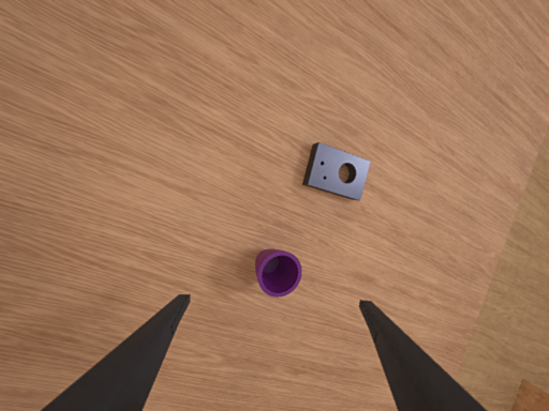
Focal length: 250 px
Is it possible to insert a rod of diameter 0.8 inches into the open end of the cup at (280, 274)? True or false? true
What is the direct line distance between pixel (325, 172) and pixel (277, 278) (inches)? 5.0 inches
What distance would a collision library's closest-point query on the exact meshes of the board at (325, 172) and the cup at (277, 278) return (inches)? 3.0 inches
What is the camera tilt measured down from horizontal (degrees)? 71°
